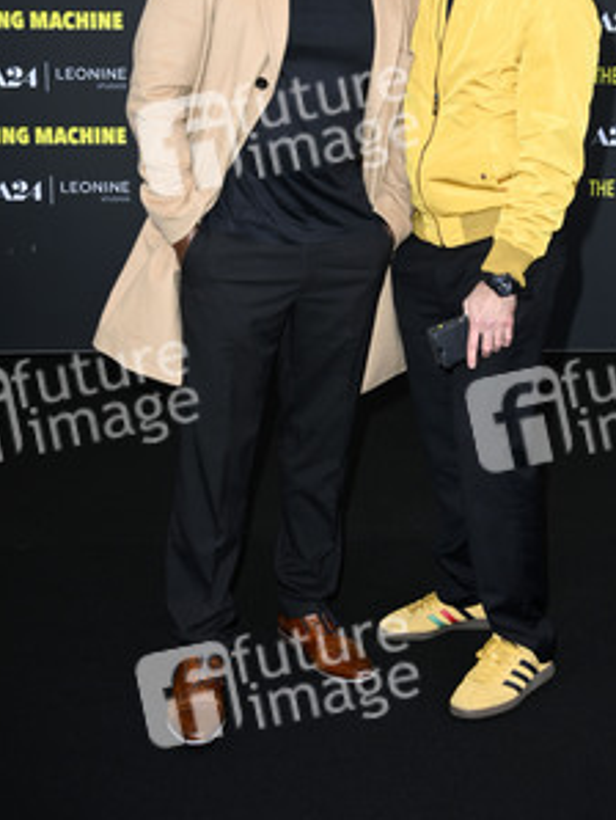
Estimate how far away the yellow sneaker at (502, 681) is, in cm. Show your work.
Edges: (510, 641), (462, 719)
Real size across the line of sight ≈ 19.1 cm
Apparent size = sqrt((510 - 462)^2 + (719 - 641)^2) = 92 px
Focal length ≈ 1370 px
Depth = focal length * real size / apparent size = 1370 * 19.1 / 92 = 284.4 cm
